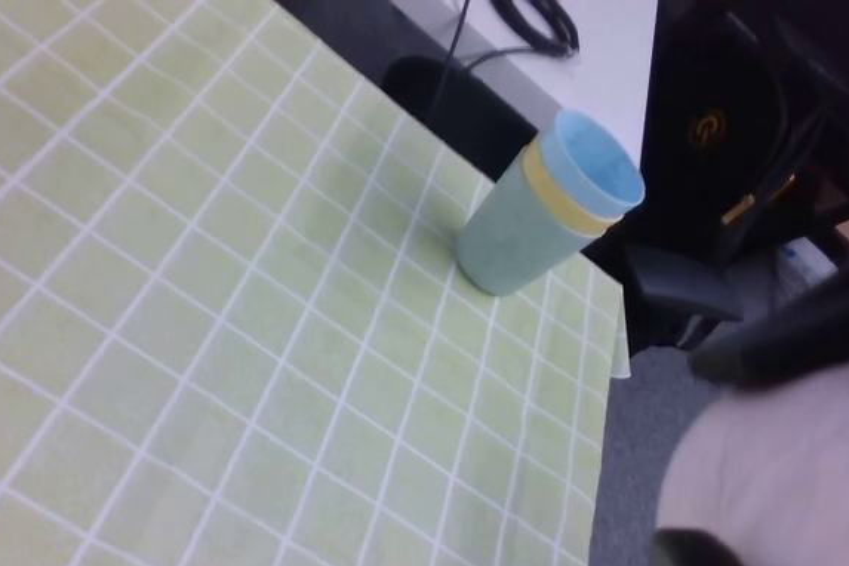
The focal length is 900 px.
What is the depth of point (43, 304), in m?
0.388
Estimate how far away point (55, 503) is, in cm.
33.9
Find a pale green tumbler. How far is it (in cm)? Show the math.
Position in the image: (544, 208)
Opposite edges: (470, 281), (616, 141)
Apparent size = sqrt((616 - 470)^2 + (281 - 141)^2) = 202 px
Physical size: about 12.3 cm
Depth = focal length * physical size / apparent size = 900 * 12.3 / 202 = 54.8 cm
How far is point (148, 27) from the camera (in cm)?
54.3
